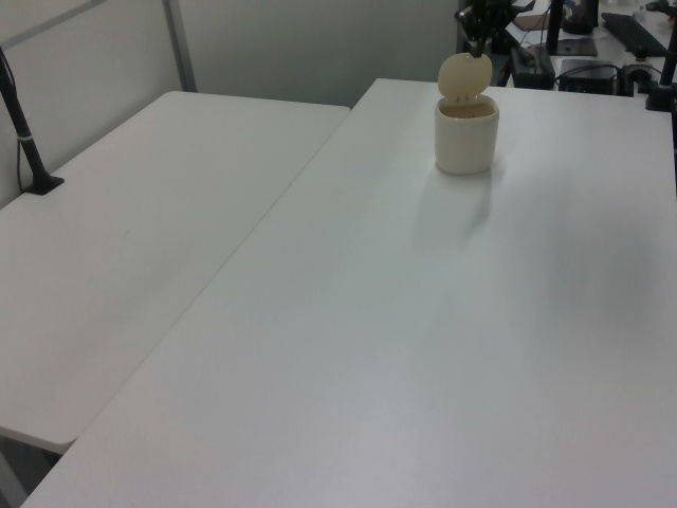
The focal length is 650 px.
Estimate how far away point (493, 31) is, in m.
1.230
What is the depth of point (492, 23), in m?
1.203
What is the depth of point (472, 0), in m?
1.166
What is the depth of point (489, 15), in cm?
119.2
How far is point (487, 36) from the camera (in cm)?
122.8
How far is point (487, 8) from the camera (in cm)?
117.8
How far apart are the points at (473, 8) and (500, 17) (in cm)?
8.6
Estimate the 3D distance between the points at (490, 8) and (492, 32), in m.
0.059
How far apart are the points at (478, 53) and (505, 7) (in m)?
0.097
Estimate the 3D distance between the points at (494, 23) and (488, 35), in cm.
2.7
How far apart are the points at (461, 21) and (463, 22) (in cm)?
0.6
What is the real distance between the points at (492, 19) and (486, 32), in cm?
3.0
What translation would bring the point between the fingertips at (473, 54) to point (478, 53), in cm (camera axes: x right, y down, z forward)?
0.8, 0.1, -1.1
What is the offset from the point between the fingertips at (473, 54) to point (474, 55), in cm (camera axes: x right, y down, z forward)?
-0.1, 0.6, -1.3
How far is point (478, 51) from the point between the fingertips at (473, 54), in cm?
1.5
